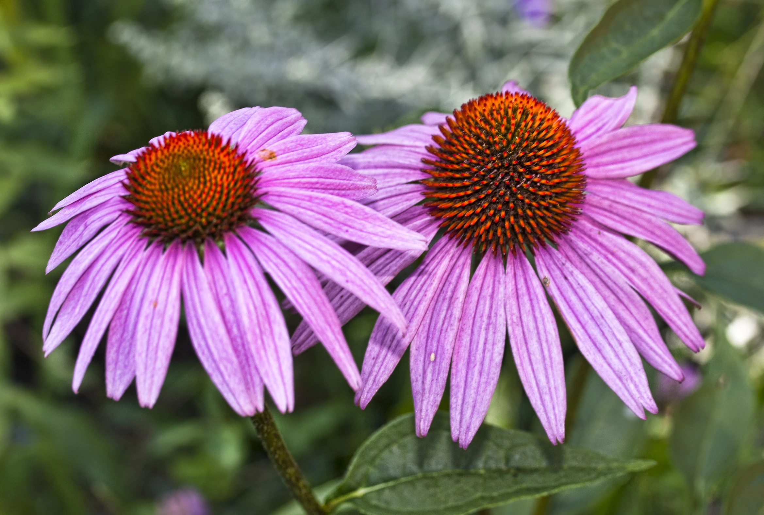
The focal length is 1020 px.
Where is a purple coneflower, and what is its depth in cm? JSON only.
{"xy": [509, 228], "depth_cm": 21.0}
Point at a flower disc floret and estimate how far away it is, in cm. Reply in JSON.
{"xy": [504, 173], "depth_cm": 21.4}
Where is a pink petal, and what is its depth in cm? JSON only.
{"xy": [478, 350], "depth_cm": 19.6}
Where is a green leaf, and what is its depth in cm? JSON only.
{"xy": [713, 422], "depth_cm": 26.6}
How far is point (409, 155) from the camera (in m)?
0.222
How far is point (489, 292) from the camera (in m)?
0.204
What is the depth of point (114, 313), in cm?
18.6
